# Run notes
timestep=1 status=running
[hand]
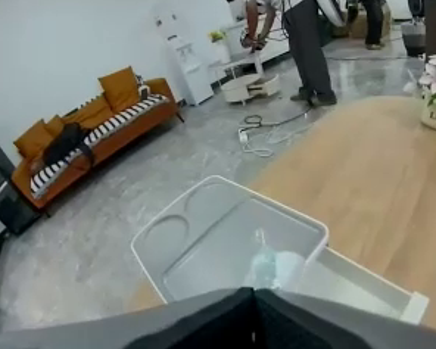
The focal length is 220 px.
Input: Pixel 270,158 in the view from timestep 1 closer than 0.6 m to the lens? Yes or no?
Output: no
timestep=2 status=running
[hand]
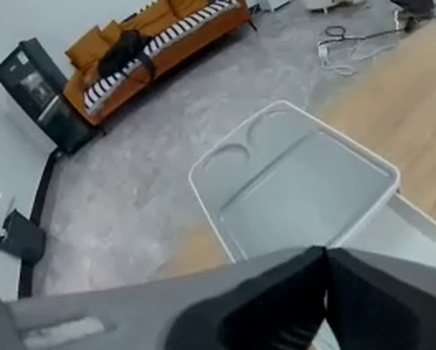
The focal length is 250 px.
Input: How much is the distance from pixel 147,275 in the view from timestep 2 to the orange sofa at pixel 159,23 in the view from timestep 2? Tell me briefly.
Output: Estimated: 2.15 m.
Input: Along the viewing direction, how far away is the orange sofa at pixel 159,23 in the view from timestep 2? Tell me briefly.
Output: Its depth is about 2.24 m.
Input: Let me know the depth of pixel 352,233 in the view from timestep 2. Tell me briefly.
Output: I'd estimate 0.22 m.
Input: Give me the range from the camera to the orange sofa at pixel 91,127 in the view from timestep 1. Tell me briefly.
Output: Roughly 2.22 m.
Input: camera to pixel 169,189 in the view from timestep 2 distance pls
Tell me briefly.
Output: Maybe 1.40 m.
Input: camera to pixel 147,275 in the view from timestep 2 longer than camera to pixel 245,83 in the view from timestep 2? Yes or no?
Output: no
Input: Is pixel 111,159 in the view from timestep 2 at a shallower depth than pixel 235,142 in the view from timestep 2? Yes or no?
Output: no
